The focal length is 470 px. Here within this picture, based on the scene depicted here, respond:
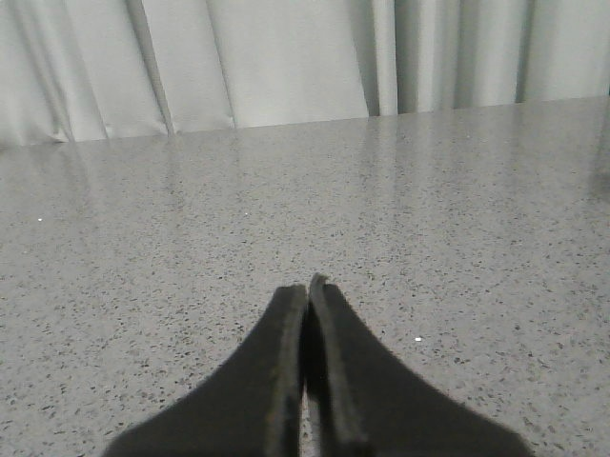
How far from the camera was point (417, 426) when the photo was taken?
6.2 cm

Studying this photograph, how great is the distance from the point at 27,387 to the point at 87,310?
6.1cm

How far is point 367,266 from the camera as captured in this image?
300 millimetres

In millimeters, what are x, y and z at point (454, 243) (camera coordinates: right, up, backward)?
(101, -24, -318)

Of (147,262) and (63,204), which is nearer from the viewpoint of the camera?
(147,262)

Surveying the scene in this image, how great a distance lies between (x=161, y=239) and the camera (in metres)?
0.361

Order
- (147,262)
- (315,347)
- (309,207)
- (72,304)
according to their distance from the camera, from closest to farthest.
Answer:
(315,347)
(72,304)
(147,262)
(309,207)

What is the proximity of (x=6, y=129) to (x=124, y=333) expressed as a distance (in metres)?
0.539

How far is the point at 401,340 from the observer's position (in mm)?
233

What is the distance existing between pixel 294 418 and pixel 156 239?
30.5 centimetres

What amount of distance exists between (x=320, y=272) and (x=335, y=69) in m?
0.418

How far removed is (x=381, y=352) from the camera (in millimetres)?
83

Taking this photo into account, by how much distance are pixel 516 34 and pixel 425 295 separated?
52.7cm

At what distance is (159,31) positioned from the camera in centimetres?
59.9

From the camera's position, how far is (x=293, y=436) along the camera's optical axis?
0.075 metres

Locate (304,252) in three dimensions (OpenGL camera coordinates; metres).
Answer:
(-0.001, -0.031, -0.323)

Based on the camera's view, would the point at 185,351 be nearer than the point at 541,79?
Yes

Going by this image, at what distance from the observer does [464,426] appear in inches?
2.44

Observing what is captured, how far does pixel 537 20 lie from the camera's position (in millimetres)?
669

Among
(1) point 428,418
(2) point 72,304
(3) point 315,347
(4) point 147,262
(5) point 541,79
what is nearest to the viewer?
(1) point 428,418

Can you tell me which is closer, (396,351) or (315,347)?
(315,347)

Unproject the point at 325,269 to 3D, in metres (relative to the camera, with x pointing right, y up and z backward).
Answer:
(0.013, -0.040, -0.299)

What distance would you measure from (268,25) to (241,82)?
8.4 cm
